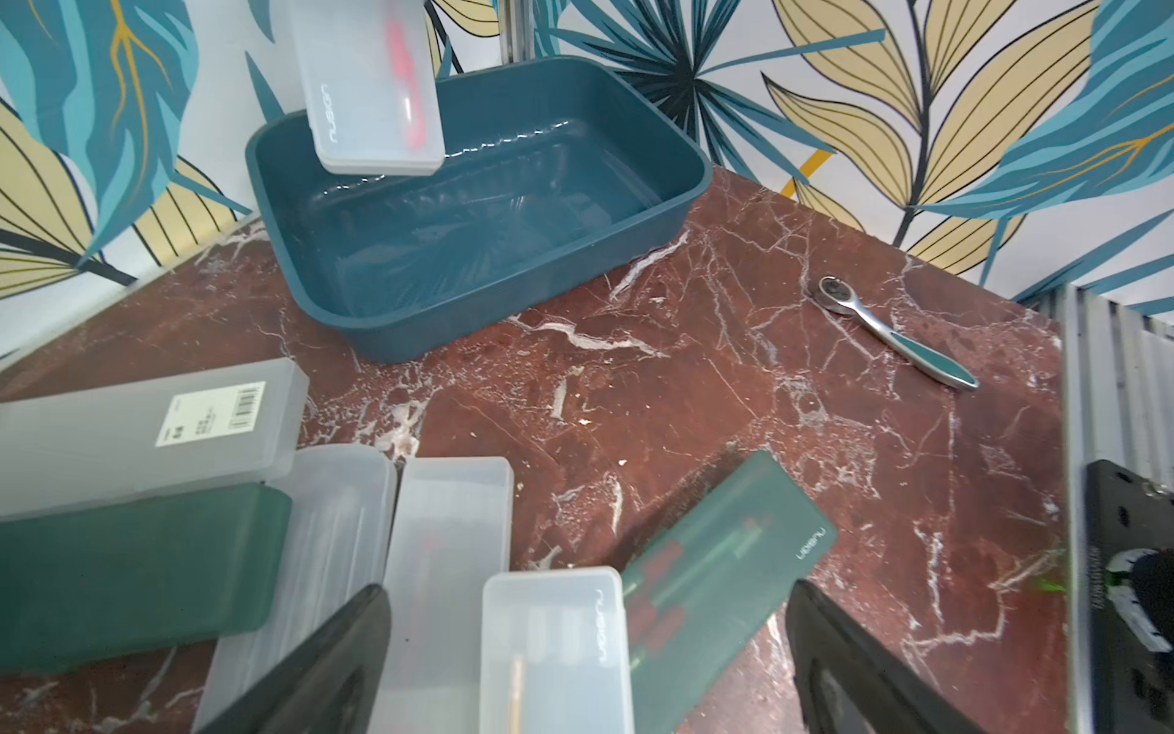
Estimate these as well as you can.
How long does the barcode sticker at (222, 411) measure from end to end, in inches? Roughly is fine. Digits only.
2
